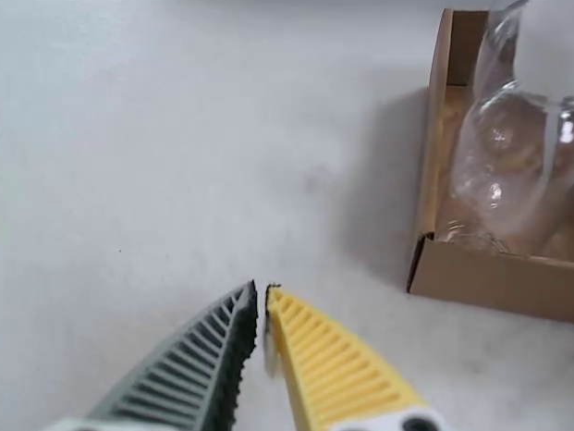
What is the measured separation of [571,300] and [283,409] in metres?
0.125

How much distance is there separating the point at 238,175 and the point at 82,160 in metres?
0.103

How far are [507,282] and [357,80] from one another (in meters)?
0.169

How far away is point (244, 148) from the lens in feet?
0.873

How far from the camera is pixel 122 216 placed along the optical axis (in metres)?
0.246

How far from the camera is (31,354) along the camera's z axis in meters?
0.197

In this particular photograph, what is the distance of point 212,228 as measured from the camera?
234mm

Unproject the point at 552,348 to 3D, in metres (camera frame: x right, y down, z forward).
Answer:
(0.114, 0.057, 0.179)

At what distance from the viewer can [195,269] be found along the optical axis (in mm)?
221

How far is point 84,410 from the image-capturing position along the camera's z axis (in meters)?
0.184

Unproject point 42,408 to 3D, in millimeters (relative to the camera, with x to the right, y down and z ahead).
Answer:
(-107, 84, 182)

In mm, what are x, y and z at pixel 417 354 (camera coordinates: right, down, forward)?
(57, 61, 184)

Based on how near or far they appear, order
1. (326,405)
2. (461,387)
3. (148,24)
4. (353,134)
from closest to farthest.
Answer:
(326,405), (461,387), (353,134), (148,24)

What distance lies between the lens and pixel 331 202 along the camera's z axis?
0.754ft

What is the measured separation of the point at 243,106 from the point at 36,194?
0.461 ft

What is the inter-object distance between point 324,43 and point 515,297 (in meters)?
0.222

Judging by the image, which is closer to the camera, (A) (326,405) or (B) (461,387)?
(A) (326,405)

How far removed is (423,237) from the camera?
16.4cm

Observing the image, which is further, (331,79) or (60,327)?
(331,79)

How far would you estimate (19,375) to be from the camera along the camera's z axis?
0.191m

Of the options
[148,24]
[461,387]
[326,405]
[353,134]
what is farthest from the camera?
[148,24]

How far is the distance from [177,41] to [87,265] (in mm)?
200

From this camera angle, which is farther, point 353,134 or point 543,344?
point 353,134
